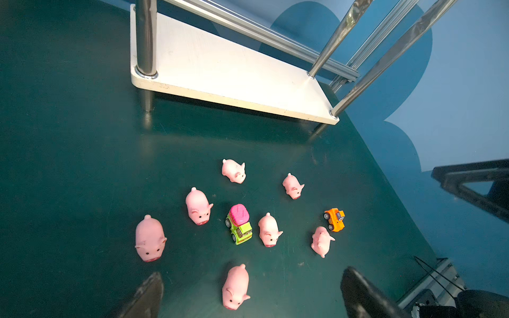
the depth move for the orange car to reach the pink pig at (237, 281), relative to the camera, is closer
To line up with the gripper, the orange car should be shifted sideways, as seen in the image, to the left.
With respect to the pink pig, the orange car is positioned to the right in the frame.
